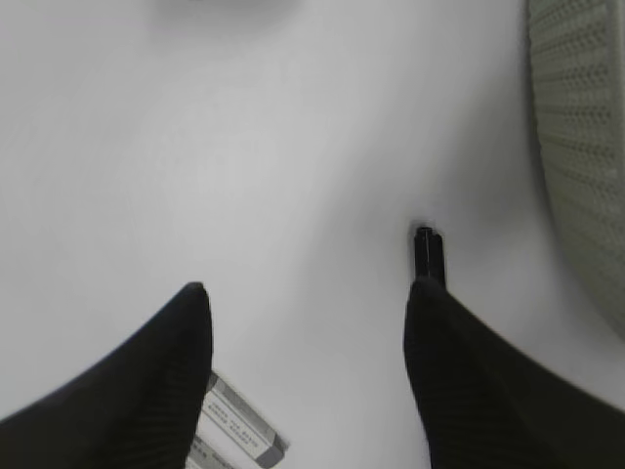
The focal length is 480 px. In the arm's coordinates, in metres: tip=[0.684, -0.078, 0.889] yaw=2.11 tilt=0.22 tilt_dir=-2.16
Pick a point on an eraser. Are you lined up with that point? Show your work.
Eraser: pixel (244, 419)
Where the gripper would land: (327, 215)
Gap right in the picture ~ -0.042 m
Gap up in the picture ~ -0.109 m
Picture right, in the arm's axes = (cos(yaw), sin(yaw)) = (cos(2.11), sin(2.11)) = (-0.513, 0.858)
Picture up, in the arm's axes = (-sin(yaw), cos(yaw)) = (-0.858, -0.513)
Move = gap right * picture right + gap up * picture up = -0.042 * (-0.513, 0.858) + (-0.109) * (-0.858, -0.513) = (0.115, 0.020) m
Target = tip + move = (0.684, -0.078) + (0.115, 0.020) = (0.799, -0.058) m
Length of the move = sqrt(0.115**2 + 0.020**2) = 0.117 m
Lined up (within 0.02 m)? 0.117 >= 0.02, so no
